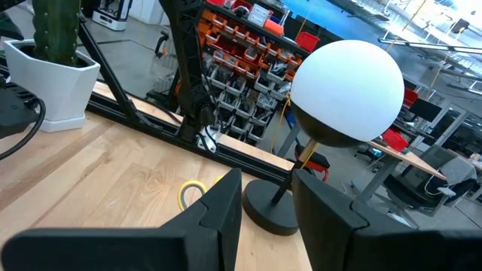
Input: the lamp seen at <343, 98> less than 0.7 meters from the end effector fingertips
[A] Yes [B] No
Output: [A]
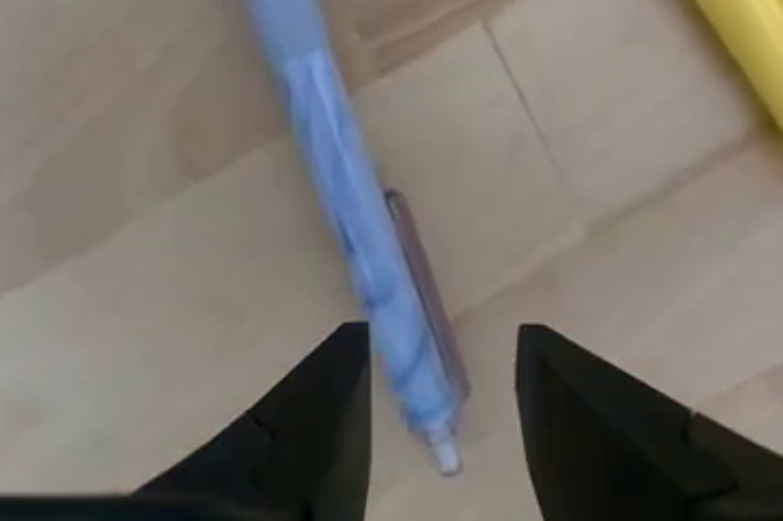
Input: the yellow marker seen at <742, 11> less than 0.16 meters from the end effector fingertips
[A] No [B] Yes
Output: [B]
